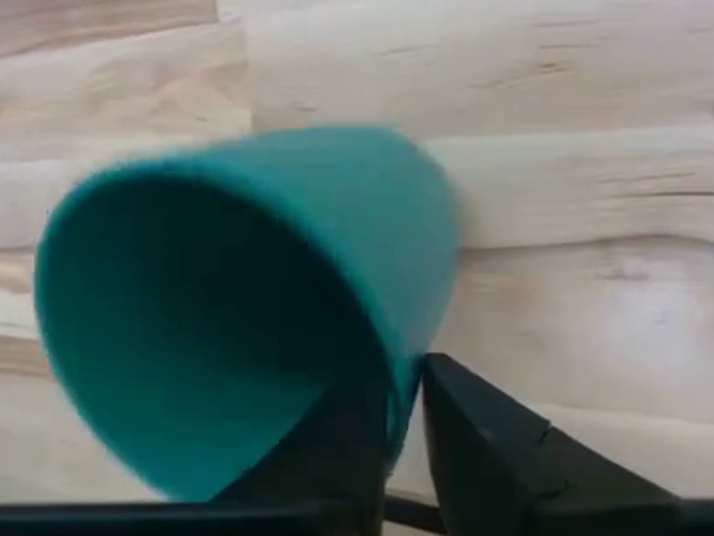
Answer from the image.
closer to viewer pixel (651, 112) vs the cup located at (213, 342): the cup located at (213, 342)
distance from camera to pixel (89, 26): 22.9cm
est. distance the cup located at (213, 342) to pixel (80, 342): 3.1cm
